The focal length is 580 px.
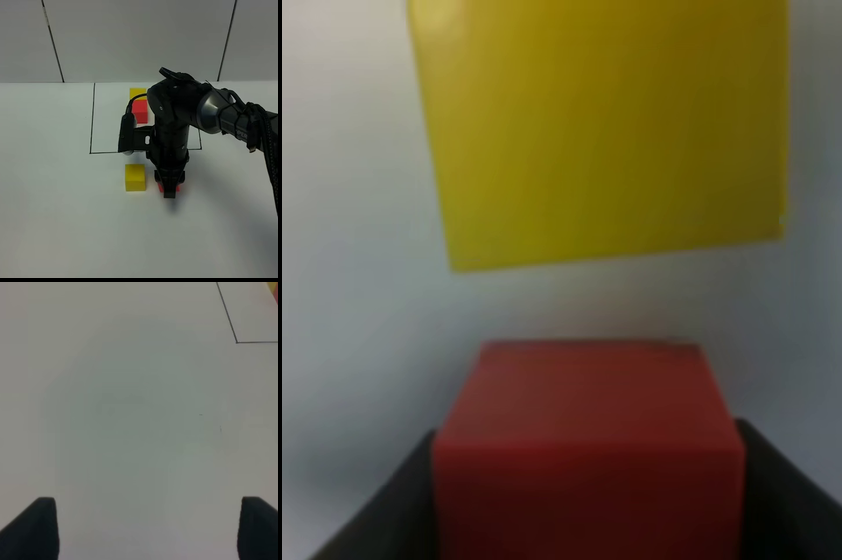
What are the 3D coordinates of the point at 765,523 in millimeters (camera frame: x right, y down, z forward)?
(29, 34, 85)

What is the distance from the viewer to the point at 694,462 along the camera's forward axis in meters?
0.083

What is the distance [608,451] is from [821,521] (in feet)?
0.093

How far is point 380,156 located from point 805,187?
7.5 centimetres

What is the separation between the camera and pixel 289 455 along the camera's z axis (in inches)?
4.73

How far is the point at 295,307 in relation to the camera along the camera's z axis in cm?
10.9

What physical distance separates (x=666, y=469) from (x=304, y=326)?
71 millimetres

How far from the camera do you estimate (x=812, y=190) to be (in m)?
0.106

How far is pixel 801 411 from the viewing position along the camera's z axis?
4.72 inches

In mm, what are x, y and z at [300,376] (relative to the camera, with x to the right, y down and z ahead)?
(-50, 19, 114)

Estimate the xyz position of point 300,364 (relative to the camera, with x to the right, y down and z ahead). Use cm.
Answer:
(-5.0, 1.6, 11.3)

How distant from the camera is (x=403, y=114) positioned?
0.098 meters

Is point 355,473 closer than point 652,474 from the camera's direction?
No

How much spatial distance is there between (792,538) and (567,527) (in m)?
0.030

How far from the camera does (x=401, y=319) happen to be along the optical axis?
110 mm

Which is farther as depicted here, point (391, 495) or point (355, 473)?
point (355, 473)

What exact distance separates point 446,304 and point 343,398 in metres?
0.029

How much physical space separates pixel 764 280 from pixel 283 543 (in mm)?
114

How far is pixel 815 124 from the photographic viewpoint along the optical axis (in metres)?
0.102

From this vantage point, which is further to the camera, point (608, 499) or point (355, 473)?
point (355, 473)

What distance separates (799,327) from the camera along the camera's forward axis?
11.4 cm
